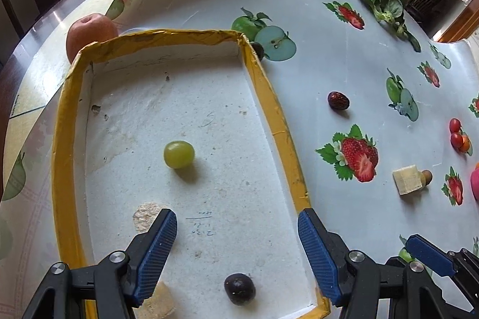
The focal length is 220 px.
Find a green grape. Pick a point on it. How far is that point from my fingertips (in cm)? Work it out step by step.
Where the fingertips would meet: at (235, 212), depth ≈ 13.1 cm
Green grape: at (179, 154), depth ≈ 18.4 cm
Forward = object depth − fingertip depth = 18.4 − 13.1 = 5.3 cm
Right of the fingertips ≈ -4.7 cm
Down from the fingertips ≈ -3.5 cm
Total distance = √(forward² + right² + down²) = √(5.3² + (-4.7)² + (-3.5)²) = 7.9 cm
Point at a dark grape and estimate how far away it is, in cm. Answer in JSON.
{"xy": [240, 289], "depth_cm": 14.6}
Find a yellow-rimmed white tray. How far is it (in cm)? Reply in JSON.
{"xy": [277, 120], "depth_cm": 19.2}
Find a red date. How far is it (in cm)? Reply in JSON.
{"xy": [338, 100], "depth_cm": 24.1}
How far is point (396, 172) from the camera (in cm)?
22.8
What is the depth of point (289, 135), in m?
0.18
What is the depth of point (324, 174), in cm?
22.0
